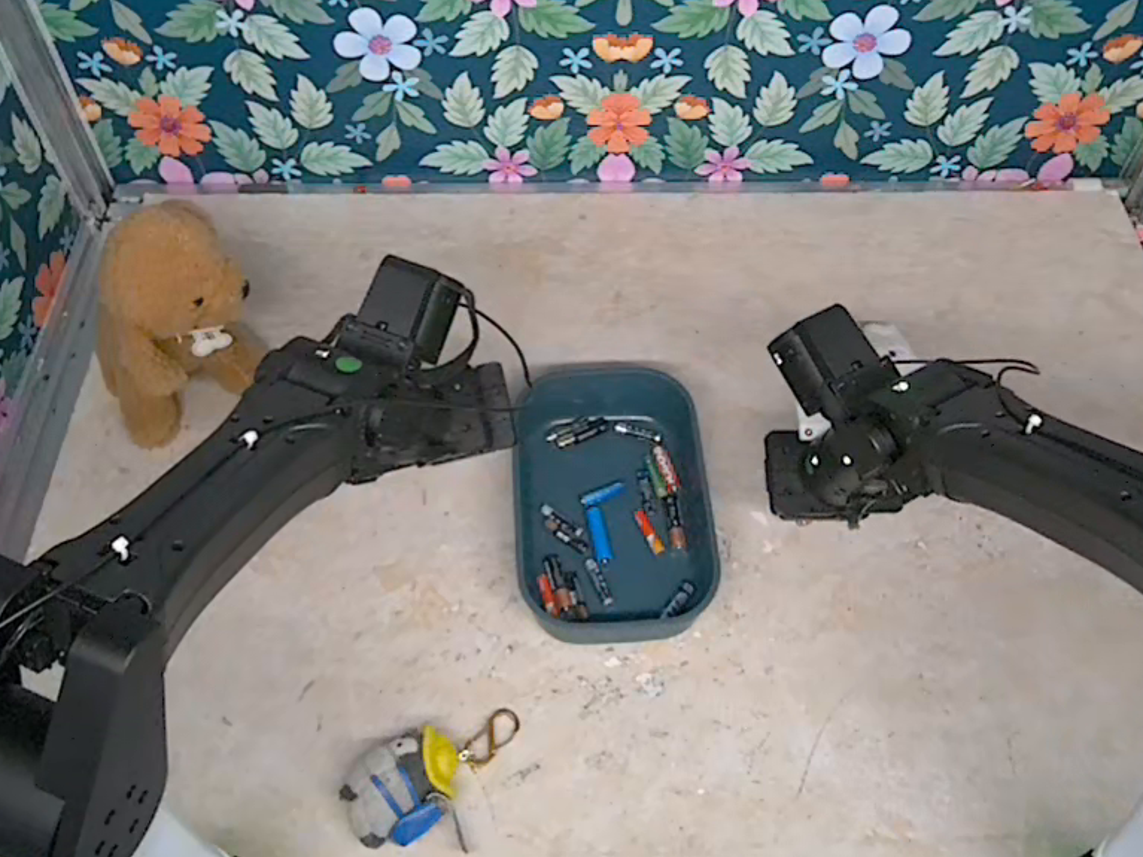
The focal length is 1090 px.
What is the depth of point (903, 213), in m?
1.222
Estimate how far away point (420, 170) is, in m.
1.247
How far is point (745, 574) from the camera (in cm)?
94.2
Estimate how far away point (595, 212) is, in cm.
121.8
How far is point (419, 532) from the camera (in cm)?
97.2
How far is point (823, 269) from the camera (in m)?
1.166
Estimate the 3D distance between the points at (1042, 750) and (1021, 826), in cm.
6.1
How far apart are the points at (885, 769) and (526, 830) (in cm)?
27.9
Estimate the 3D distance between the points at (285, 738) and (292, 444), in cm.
39.9
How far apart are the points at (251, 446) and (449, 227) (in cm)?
66.0
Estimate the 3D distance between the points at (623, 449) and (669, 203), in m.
0.334
